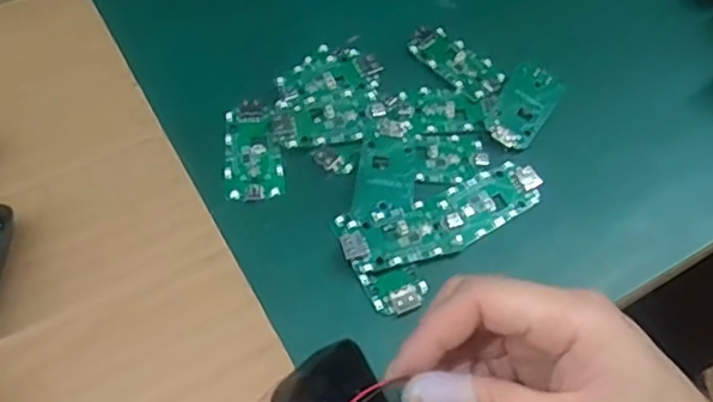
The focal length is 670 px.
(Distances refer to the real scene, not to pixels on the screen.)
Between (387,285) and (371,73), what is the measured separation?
0.445 feet

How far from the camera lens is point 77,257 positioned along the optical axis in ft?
1.107

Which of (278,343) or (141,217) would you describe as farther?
(141,217)

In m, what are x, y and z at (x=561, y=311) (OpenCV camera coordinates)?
(0.068, 0.037, 0.222)

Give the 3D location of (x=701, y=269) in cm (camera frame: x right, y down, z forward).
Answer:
(36.9, 7.4, 71.4)

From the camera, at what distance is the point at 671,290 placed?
73.1 centimetres

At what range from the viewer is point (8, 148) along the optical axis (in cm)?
35.8

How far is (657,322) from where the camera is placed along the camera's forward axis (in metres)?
0.736

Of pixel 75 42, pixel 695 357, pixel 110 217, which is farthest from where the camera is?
pixel 695 357

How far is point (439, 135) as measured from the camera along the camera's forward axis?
15.13 inches

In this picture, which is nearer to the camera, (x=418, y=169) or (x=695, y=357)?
(x=418, y=169)

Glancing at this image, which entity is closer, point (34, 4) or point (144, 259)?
point (144, 259)

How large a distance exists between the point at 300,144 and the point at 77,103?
0.424 feet

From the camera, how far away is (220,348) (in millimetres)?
319

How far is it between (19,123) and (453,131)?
242 mm

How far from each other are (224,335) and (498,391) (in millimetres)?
144

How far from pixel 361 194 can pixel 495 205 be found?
2.89 inches

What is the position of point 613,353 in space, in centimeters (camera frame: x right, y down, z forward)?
(8.3, 5.0, 21.7)

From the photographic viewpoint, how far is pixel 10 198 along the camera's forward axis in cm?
34.3

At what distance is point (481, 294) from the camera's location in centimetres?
23.1

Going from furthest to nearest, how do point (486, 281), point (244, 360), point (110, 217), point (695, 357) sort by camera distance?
point (695, 357)
point (110, 217)
point (244, 360)
point (486, 281)

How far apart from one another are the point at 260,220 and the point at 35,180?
12.0cm

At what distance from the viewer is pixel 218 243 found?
1.126 ft
